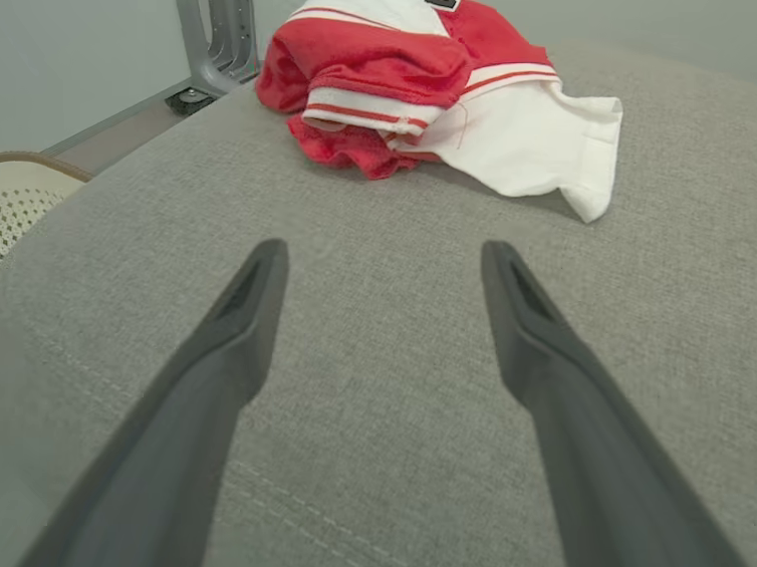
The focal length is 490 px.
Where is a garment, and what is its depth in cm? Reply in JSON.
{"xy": [411, 67], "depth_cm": 24.6}
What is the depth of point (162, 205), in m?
0.263
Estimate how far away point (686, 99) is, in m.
0.356
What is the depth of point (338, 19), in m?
0.275
